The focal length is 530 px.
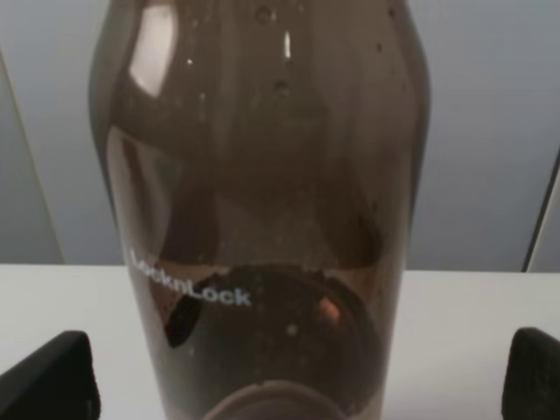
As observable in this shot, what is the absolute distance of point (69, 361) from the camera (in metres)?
0.11

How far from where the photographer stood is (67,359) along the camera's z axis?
0.365ft

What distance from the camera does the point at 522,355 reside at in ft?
0.38

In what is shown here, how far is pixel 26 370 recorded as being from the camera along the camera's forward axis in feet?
0.32
